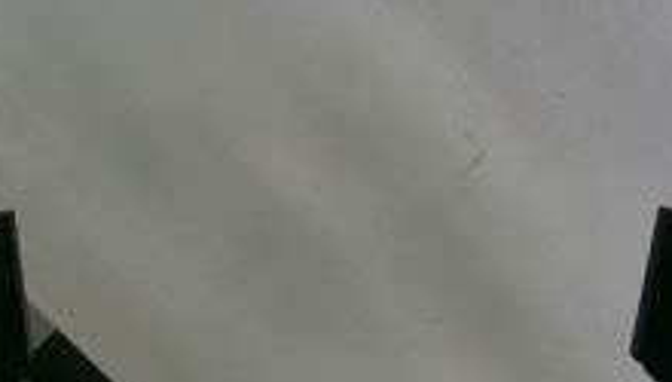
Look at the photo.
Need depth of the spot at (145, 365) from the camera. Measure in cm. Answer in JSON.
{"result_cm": 21.6}

